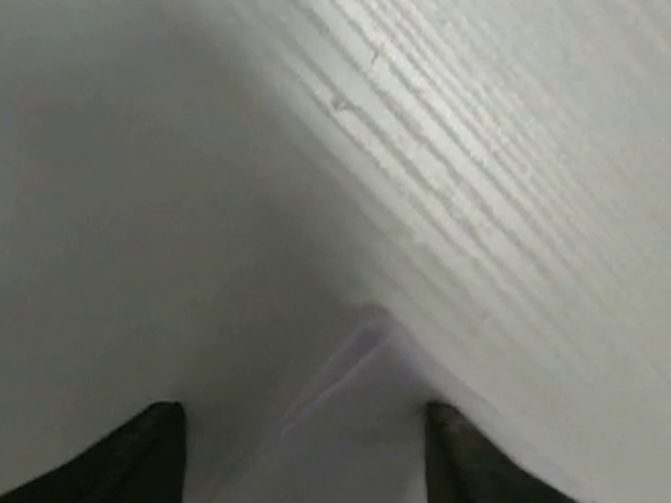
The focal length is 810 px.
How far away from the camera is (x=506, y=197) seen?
14.8 centimetres

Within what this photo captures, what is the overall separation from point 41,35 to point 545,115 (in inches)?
3.38

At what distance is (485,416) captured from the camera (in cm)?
15.7

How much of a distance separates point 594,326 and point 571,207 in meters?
0.02

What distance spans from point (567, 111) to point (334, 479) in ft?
0.27

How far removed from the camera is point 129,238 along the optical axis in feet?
0.46

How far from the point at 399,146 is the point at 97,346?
0.07 metres

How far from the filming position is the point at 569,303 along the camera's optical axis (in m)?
0.15

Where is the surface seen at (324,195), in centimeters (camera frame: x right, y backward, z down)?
(-0.2, -14.3, -1.0)

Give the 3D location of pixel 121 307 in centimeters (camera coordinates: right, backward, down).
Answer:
(-3.8, -14.2, 1.0)

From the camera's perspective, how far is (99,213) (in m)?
0.14

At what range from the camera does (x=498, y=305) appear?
5.99 inches

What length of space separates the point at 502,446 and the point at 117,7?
10.7cm

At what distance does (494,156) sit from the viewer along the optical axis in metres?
0.15

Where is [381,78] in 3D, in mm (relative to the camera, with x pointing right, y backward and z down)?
(8, -140, -29)

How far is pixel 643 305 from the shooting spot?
0.513 feet

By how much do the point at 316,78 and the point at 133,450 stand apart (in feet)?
0.22

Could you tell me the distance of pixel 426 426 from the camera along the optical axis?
147 mm
